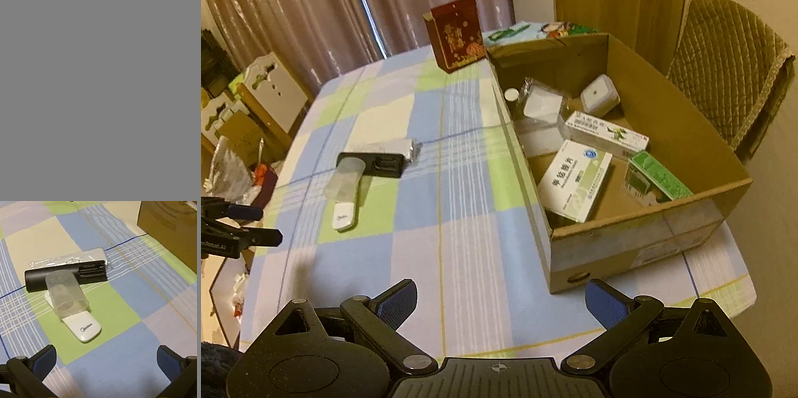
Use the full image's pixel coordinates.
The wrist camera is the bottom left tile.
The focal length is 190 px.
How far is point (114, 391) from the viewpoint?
0.25 metres

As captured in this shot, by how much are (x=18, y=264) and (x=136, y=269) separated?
247 mm

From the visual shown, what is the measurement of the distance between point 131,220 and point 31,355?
40.7cm

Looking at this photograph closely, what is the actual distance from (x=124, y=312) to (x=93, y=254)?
133 mm

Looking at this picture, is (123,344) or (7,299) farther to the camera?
(7,299)

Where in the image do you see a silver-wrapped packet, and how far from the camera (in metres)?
(71,258), 0.363 metres

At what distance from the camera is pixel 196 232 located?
32.8 centimetres

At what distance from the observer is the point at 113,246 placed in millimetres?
415

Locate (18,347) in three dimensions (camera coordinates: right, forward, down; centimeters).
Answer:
(-12.8, 28.0, 7.6)

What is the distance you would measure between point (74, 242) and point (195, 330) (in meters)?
0.31

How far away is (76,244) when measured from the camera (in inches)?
16.18

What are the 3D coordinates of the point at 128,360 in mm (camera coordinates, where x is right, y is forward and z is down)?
(45, 278, 93)

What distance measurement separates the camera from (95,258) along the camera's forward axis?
36.7cm

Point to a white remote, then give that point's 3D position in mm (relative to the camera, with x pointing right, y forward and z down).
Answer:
(83,329), at (-23, 290, 45)

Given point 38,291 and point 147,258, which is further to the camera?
point 147,258

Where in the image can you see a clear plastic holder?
(65, 296)

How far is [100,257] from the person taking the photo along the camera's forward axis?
0.37 metres

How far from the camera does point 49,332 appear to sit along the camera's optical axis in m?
0.30

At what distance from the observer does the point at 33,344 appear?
28.5cm

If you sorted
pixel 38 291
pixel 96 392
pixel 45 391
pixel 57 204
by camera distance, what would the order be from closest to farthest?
1. pixel 45 391
2. pixel 96 392
3. pixel 38 291
4. pixel 57 204
